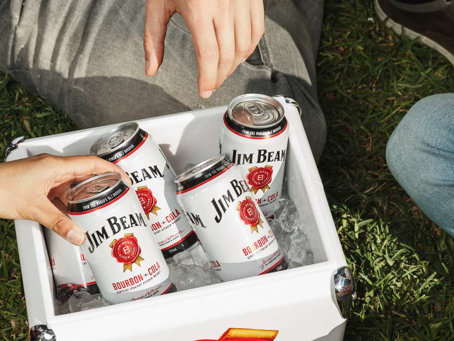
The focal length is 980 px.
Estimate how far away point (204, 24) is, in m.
0.881
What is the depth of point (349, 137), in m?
1.238
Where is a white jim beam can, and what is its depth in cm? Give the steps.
Pixel: (150, 184)
Opposite edges: (116, 126), (185, 249)
Span in the image = √((185 - 116)² + (249 - 126)²) = 141 px
True span ≈ 12.7 cm
Distance = focal length · true span / span in the image = 980 · 12.7 / 141 = 88.3 cm
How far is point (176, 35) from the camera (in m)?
1.116
